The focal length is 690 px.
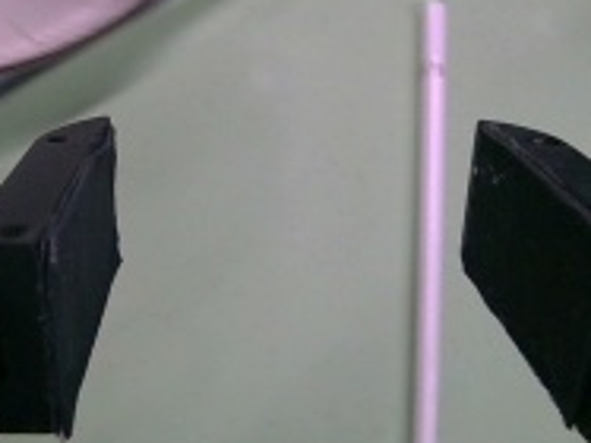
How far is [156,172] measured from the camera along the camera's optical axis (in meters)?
0.188

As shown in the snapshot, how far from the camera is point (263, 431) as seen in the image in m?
0.180

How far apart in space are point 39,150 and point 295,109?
0.130m

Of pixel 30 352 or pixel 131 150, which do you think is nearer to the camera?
pixel 30 352

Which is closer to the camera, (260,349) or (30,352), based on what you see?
(30,352)

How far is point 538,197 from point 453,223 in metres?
0.139

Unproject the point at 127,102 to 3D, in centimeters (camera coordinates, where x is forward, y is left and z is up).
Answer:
(19.1, 4.8, 3.4)

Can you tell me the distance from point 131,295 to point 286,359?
0.148 feet

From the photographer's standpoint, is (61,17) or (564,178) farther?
(61,17)

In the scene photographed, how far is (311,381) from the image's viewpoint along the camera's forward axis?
18.9 centimetres

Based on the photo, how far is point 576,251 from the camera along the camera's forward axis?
82mm

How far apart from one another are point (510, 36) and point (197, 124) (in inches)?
5.38

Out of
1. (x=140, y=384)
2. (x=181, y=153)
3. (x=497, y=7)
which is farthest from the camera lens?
(x=497, y=7)

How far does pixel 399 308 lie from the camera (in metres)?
0.208

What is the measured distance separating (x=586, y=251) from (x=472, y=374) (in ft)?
0.457

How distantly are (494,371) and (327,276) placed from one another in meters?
0.059

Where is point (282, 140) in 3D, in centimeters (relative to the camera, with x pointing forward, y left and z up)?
(20.9, 0.4, 2.5)

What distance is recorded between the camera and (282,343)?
0.621ft

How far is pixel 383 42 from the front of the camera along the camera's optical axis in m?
0.239

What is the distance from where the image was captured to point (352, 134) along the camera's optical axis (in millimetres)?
221

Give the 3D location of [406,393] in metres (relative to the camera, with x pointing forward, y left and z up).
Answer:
(0.201, -0.030, -0.048)

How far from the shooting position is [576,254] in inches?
3.23

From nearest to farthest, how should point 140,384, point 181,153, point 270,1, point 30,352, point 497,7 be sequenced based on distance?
point 30,352
point 140,384
point 181,153
point 270,1
point 497,7
